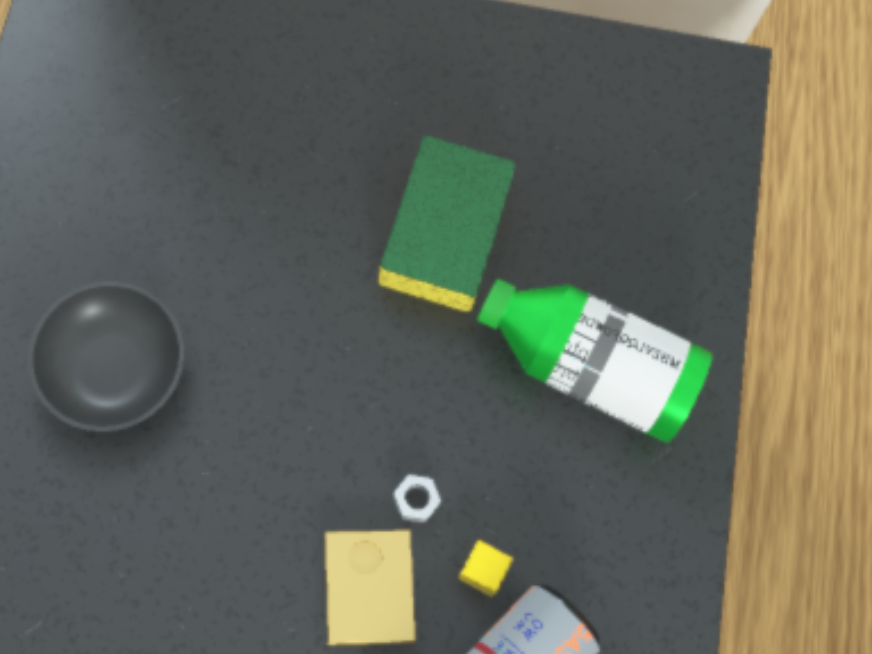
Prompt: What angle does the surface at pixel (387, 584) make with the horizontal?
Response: 1 deg

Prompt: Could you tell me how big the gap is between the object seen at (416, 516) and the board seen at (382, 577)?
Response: 8 millimetres

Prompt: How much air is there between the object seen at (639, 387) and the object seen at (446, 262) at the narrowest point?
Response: 8 millimetres

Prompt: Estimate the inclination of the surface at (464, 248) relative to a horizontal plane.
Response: 0 deg

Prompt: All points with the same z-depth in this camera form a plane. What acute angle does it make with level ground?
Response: 18 deg

